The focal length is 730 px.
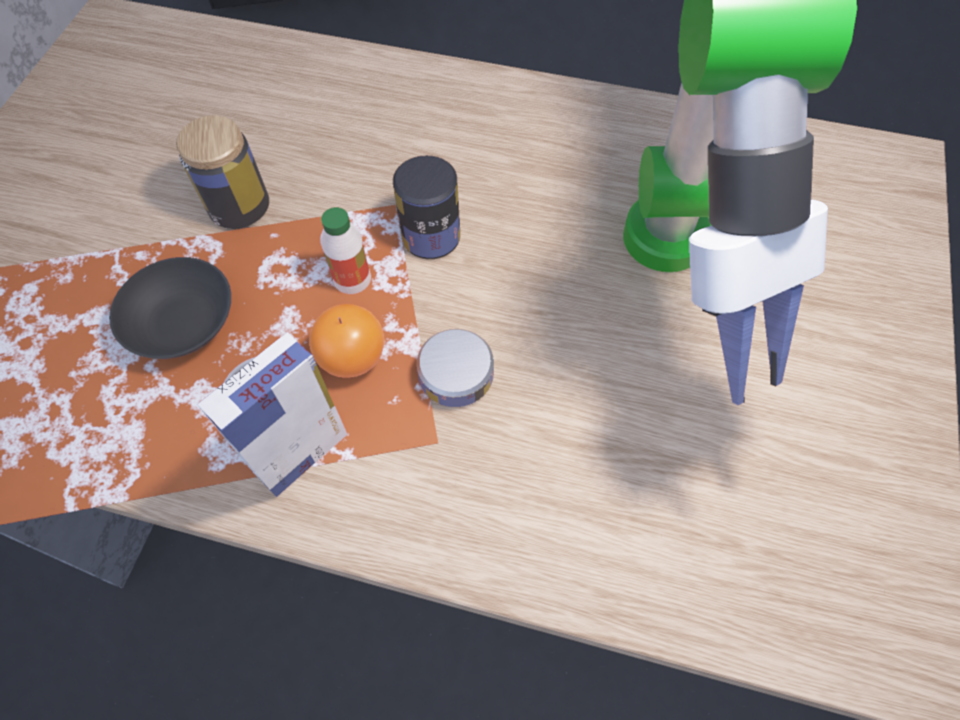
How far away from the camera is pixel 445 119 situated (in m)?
1.02

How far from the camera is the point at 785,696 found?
0.68 metres

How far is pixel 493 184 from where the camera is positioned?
960 mm

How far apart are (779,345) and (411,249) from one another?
0.46 metres

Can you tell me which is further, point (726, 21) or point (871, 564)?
point (871, 564)

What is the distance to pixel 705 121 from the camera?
28.04 inches

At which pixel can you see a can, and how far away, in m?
(427, 206), 0.811 m

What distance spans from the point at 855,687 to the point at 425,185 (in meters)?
0.66

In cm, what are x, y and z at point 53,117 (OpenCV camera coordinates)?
(-60.4, -34.3, 102.9)

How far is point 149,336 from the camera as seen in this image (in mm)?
846

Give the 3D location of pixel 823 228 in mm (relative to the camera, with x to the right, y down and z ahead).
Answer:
(256, -98, 541)

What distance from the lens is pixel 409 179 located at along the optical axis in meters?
0.82

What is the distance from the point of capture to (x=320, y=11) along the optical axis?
2.58 meters

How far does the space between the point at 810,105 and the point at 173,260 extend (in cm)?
216.3

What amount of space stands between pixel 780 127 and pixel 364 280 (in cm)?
51.9

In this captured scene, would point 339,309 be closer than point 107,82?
Yes

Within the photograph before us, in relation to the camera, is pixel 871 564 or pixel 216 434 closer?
pixel 871 564

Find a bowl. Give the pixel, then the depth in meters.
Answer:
(170,308), 0.866 meters

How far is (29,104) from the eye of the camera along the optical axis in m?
1.04
